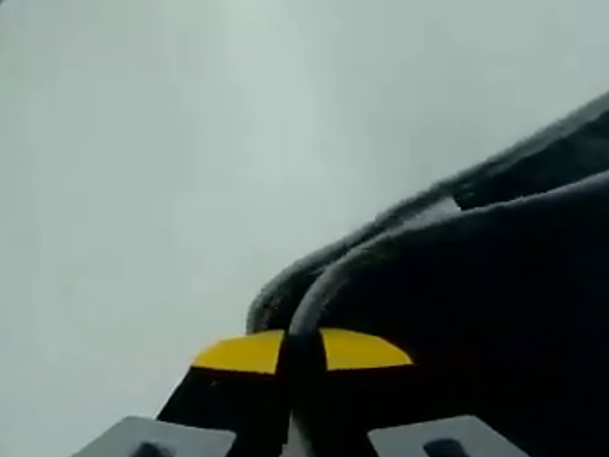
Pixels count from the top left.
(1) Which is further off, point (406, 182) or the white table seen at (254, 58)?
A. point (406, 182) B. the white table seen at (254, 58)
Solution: B
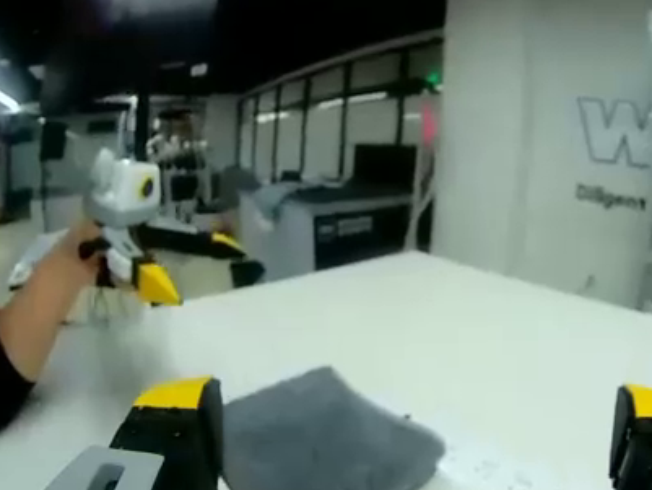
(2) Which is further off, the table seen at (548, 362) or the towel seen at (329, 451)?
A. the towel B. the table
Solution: B
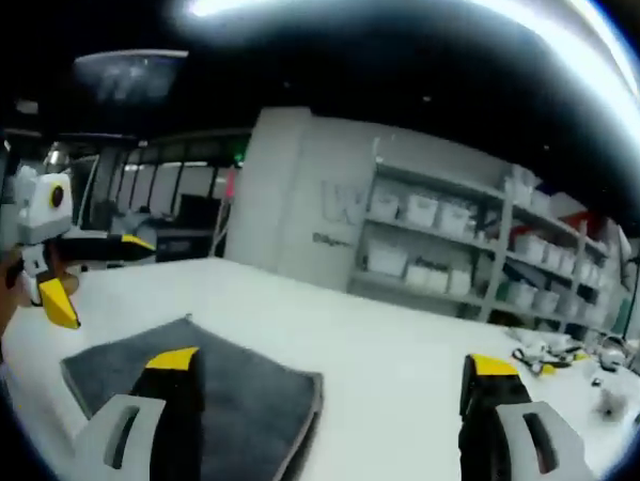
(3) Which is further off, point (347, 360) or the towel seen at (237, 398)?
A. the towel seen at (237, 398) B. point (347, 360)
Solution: B
